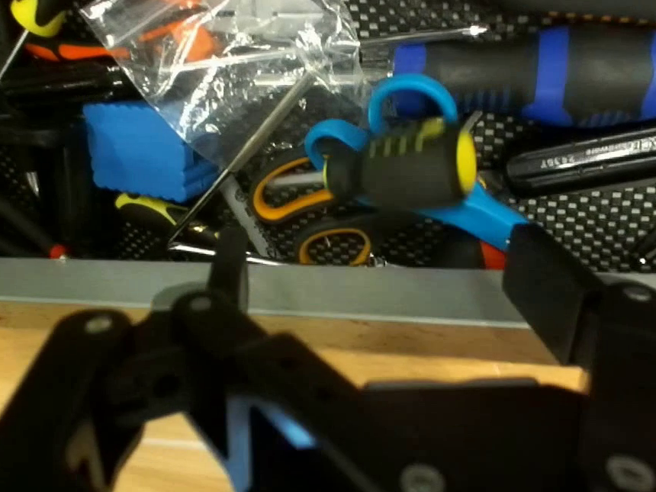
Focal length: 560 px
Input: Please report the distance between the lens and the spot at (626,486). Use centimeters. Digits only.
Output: 7.0
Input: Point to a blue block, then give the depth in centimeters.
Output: (144,149), 30.0 centimetres
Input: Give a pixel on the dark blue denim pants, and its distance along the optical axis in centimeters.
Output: not in this picture
